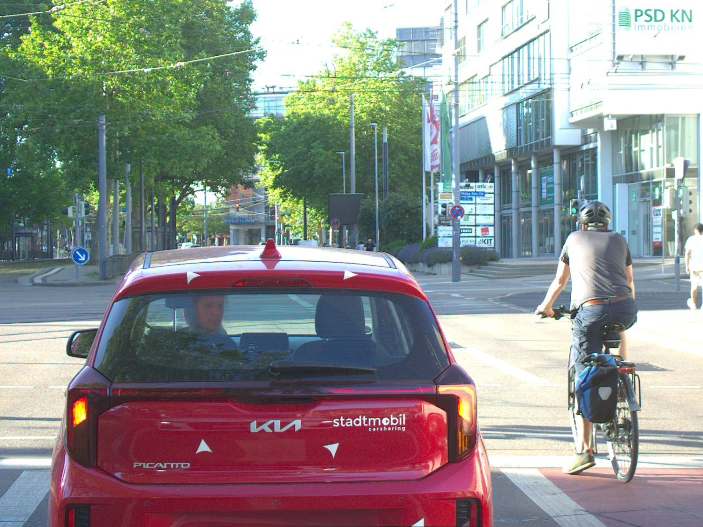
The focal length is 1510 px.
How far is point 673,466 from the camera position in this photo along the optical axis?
34.0 ft

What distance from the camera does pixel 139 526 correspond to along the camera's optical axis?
5070 mm

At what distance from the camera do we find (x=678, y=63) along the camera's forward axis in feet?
218

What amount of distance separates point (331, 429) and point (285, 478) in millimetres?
228

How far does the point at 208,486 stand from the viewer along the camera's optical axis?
16.8 feet

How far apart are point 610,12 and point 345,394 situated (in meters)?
67.3

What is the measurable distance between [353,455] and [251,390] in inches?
16.2

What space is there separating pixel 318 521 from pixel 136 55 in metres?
58.9

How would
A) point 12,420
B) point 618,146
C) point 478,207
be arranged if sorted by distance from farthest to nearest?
point 618,146, point 478,207, point 12,420

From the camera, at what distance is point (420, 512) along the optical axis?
16.8 feet

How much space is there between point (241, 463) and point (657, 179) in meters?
66.3

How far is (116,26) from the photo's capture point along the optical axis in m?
62.0

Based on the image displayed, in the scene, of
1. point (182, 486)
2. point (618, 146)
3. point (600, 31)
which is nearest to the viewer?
point (182, 486)

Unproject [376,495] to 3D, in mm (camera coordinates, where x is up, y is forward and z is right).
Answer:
(-789, 5164, 85)

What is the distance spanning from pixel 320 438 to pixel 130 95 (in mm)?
60576

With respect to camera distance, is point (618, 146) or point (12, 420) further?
point (618, 146)

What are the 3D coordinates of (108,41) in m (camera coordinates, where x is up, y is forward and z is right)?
(9.42, 64.30, -10.39)

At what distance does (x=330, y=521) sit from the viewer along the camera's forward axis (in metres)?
5.10

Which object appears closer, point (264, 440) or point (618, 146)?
point (264, 440)

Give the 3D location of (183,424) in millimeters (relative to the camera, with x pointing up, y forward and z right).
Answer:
(-539, 5064, -564)

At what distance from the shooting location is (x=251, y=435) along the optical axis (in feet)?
16.8

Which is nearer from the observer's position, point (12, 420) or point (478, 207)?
point (12, 420)

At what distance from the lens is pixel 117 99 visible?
65.1m
